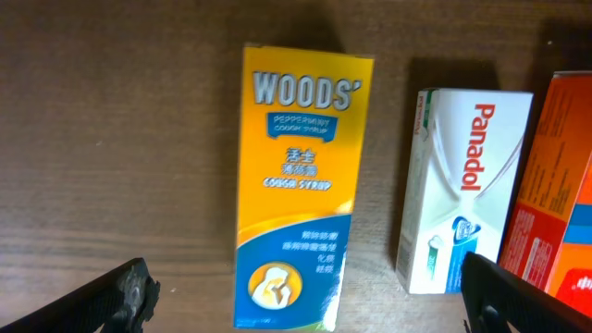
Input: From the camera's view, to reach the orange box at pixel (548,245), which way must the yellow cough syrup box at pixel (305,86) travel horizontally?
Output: right
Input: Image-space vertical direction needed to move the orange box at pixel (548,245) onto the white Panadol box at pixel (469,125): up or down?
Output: up
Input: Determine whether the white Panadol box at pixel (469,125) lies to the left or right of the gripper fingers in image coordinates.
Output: right
